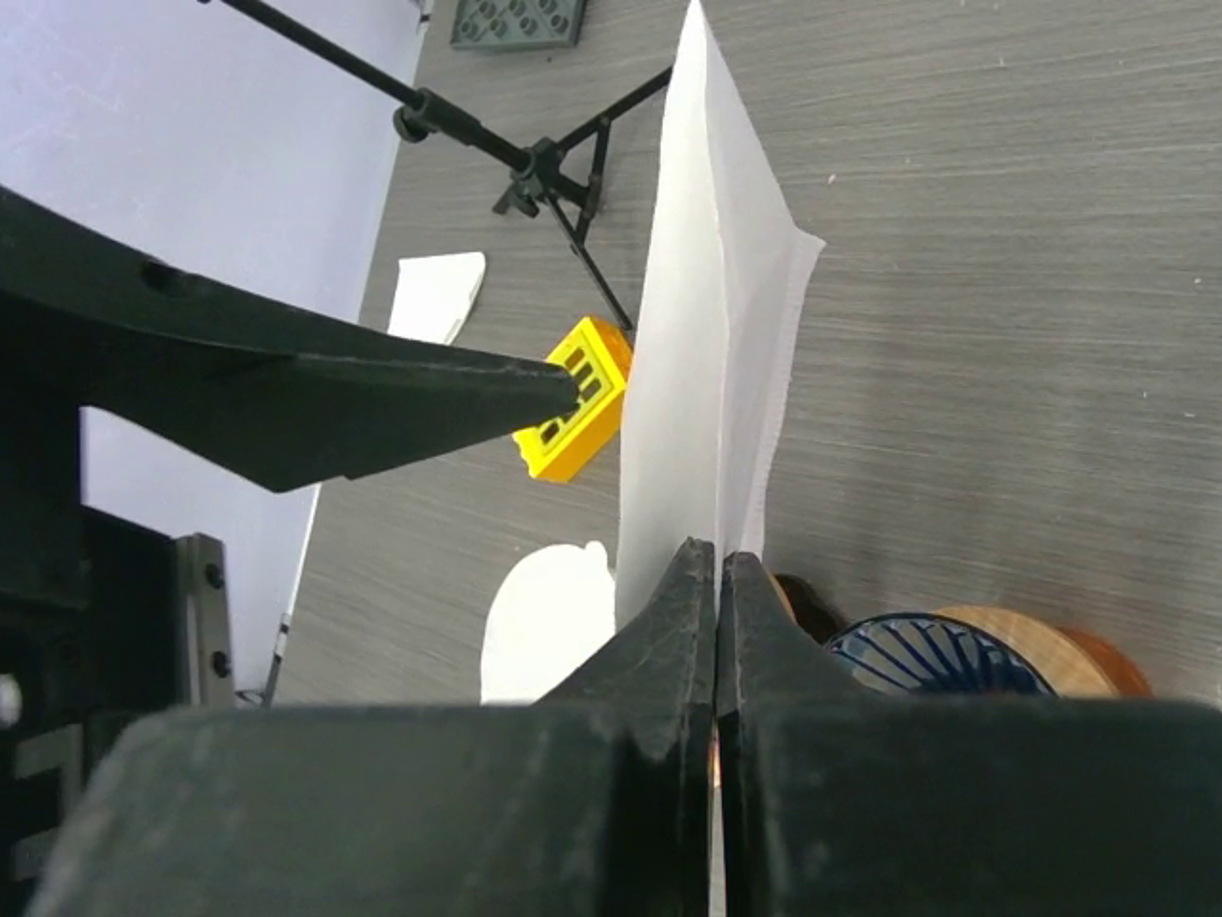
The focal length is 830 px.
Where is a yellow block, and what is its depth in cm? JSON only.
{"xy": [558, 447], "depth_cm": 55.4}
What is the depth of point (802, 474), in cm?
48.7
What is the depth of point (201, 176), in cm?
69.5
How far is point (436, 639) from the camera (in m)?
0.64
